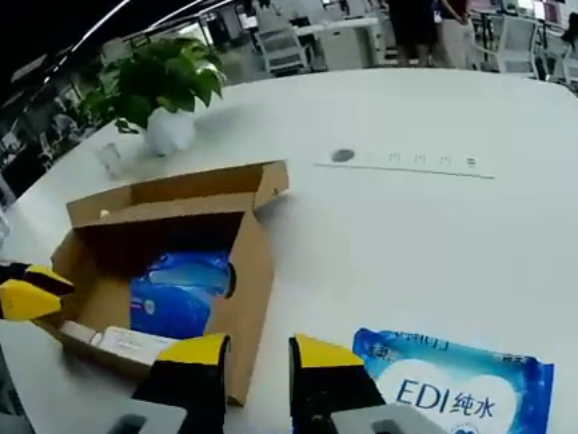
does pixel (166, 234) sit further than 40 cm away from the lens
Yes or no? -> No
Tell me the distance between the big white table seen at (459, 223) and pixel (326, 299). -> About 18.1 cm
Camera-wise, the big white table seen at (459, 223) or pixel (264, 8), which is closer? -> The big white table seen at (459, 223)
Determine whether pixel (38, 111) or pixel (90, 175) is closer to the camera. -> Pixel (90, 175)
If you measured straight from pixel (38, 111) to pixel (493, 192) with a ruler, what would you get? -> About 626.2 cm
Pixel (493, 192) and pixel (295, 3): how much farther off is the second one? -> About 378.6 cm
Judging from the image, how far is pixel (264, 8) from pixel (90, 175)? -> About 506.8 cm
